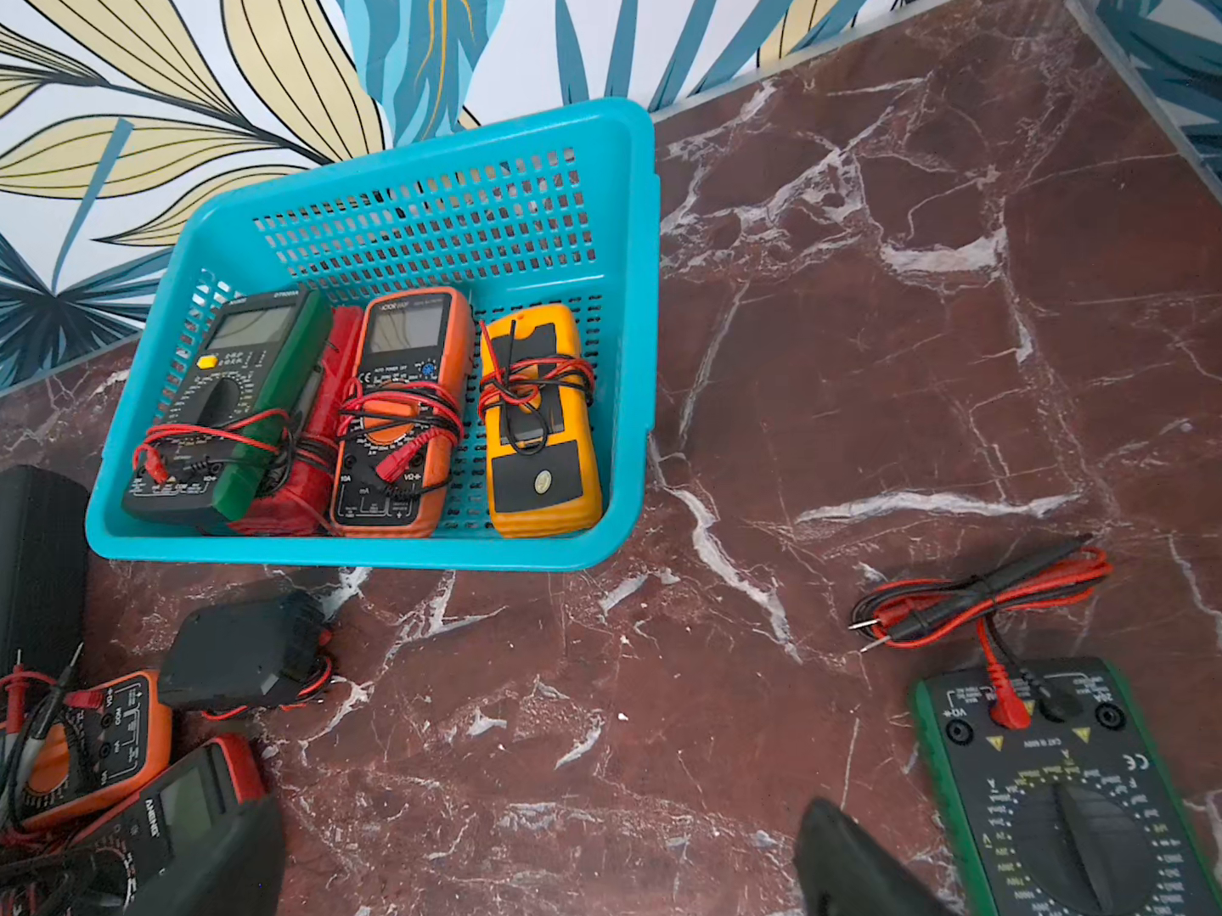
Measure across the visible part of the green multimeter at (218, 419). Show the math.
Physical span: about 16.9 cm
Opposite edges: (169, 523), (279, 292)
Span in the image = sqrt((279 - 169)^2 + (523 - 292)^2) = 256 px
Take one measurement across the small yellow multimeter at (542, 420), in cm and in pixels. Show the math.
Physical span: about 6.8 cm
Opposite edges: (483, 425), (588, 417)
Span in the image = sqrt((588 - 483)^2 + (425 - 417)^2) = 105 px
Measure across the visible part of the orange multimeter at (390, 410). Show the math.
Physical span: about 8.4 cm
Opposite edges: (342, 406), (462, 418)
Span in the image = sqrt((462 - 342)^2 + (418 - 406)^2) = 121 px
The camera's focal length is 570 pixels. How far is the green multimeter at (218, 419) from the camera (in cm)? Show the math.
Distance = focal length * physical span / span in the image = 570 * 16.9 / 256 = 37.6 cm
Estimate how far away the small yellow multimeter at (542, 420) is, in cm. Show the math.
Distance = focal length * physical span / span in the image = 570 * 6.8 / 105 = 36.9 cm
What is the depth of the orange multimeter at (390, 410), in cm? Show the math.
Distance = focal length * physical span / span in the image = 570 * 8.4 / 121 = 39.6 cm
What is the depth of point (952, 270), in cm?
34.7
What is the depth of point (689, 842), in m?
0.297
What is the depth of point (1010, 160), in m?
0.357
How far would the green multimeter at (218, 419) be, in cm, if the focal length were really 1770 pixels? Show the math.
Distance = focal length * physical span / span in the image = 1770 * 16.9 / 256 = 116.8 cm
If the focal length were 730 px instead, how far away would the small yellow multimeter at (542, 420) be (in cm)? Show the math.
Distance = focal length * physical span / span in the image = 730 * 6.8 / 105 = 47.3 cm
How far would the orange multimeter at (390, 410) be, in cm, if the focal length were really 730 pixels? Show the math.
Distance = focal length * physical span / span in the image = 730 * 8.4 / 121 = 50.7 cm
